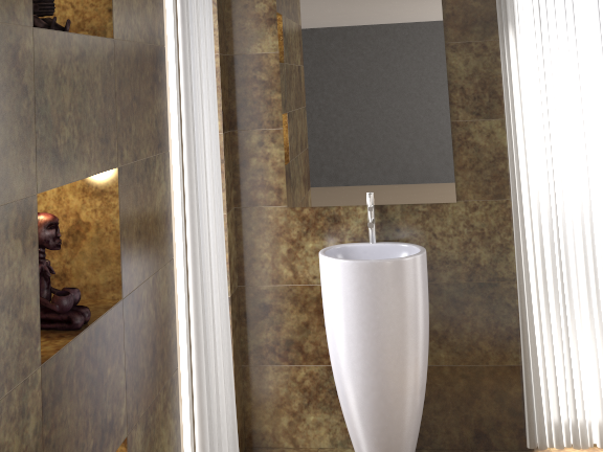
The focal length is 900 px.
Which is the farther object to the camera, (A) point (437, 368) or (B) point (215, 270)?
(A) point (437, 368)

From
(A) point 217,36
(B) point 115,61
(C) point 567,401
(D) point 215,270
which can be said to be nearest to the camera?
(B) point 115,61

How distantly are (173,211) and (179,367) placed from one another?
67 cm

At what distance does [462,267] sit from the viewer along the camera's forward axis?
4.29 metres

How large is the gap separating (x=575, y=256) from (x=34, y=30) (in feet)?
9.65

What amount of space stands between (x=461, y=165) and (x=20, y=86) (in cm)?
270

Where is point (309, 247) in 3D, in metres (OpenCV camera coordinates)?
(0.03, 0.09, 4.35)

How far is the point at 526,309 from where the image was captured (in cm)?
425

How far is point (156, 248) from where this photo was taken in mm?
2948

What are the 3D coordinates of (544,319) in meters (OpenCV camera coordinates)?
(1.05, 0.38, 4.24)

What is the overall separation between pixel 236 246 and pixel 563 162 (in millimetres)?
1532

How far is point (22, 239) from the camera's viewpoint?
1.89 metres

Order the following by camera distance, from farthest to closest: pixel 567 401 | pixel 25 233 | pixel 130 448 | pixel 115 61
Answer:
1. pixel 567 401
2. pixel 130 448
3. pixel 115 61
4. pixel 25 233

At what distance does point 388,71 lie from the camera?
4173 mm

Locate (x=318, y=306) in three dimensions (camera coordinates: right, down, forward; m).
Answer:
(0.07, 0.35, 4.38)

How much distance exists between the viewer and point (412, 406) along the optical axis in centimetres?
405

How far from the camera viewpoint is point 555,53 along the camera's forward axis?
4.08 meters

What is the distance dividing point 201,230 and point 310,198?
1.00 metres

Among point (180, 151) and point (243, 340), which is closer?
point (180, 151)

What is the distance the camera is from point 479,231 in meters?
4.26

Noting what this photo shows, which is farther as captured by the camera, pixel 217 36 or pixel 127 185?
pixel 217 36

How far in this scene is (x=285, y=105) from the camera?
167 inches

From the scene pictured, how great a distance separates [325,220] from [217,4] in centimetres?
111
